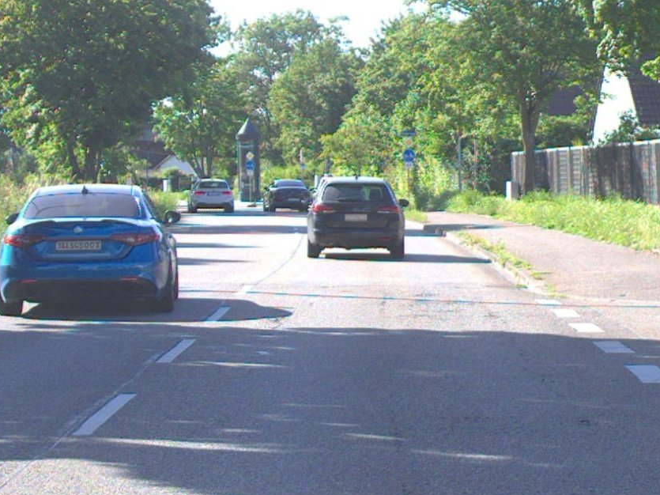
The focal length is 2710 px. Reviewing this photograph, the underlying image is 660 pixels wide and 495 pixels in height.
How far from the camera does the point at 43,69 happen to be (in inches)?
3125

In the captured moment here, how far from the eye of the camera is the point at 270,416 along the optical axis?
17416 mm

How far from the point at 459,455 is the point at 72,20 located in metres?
64.3

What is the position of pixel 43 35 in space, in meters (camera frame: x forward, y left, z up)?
(78.57, 8.31, 6.07)

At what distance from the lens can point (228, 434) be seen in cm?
1620

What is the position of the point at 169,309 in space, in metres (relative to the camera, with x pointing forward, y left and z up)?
(31.11, 1.83, -0.71)

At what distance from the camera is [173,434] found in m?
16.1

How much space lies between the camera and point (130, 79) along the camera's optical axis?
255 ft

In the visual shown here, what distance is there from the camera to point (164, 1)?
78.6 meters

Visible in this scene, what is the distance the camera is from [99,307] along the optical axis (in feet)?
93.5

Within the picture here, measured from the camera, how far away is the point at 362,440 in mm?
15766

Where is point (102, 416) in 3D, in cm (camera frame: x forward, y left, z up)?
(1751, 147, -108)

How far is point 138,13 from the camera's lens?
258 ft
